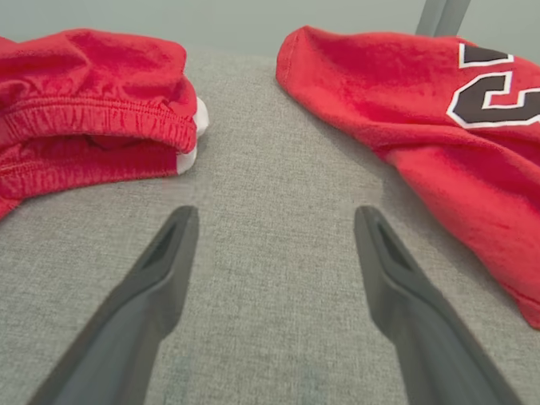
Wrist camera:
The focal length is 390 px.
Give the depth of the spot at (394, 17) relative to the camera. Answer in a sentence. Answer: The spot at (394, 17) sits about 608 mm away.
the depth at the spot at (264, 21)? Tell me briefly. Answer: 624 mm or so.
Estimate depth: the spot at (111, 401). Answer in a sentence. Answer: The depth is 61 mm.
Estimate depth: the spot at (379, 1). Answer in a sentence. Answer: That's 593 mm.
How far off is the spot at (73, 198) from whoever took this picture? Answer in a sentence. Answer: It's roughly 201 mm from the lens.
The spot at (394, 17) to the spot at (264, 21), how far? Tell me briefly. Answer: Straight line: 204 mm.
